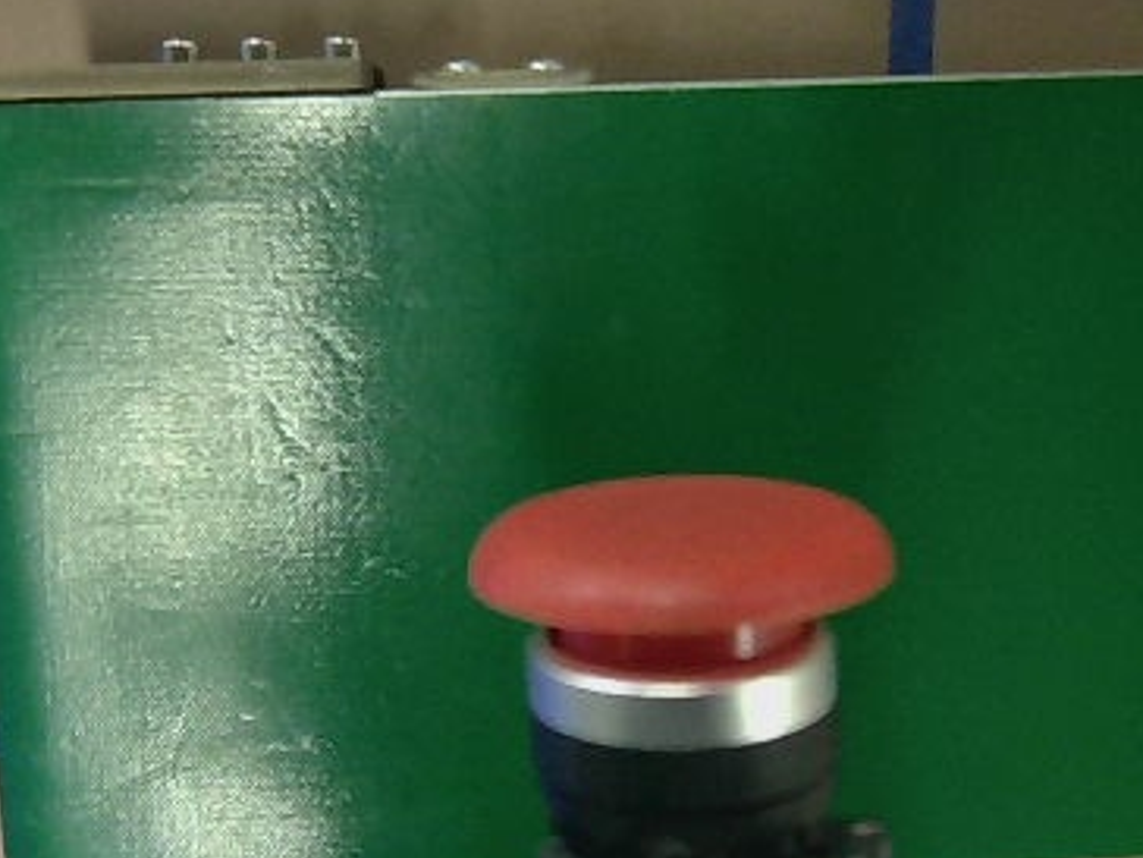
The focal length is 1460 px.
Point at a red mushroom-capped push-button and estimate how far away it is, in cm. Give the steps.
Pixel: (648, 573)
Edge pixels: (472, 575), (890, 575)
Size in pixels = 890 - 472 = 418 px
Actual size ≈ 4.3 cm
Depth = focal length * actual size / size in pixels = 1460 * 4.3 / 418 = 15.0 cm
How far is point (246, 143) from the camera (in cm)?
25.6
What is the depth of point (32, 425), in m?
0.263
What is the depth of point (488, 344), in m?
0.264
